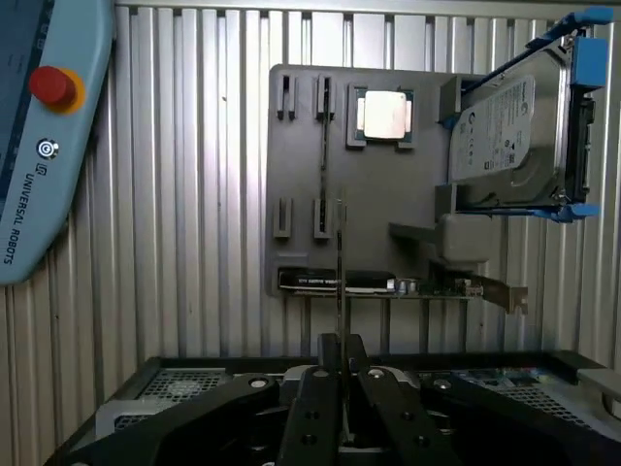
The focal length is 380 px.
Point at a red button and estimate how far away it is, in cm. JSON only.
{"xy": [50, 84], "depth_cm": 29.5}
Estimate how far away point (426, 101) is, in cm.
36.1
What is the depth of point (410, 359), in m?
0.368
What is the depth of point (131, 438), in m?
0.077
